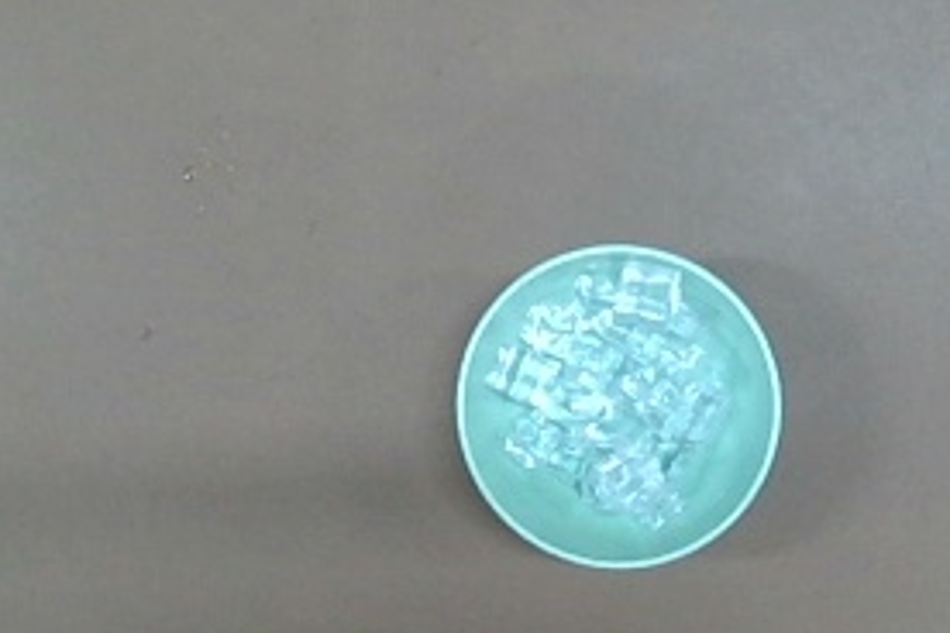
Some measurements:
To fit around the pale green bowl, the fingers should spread 137mm.
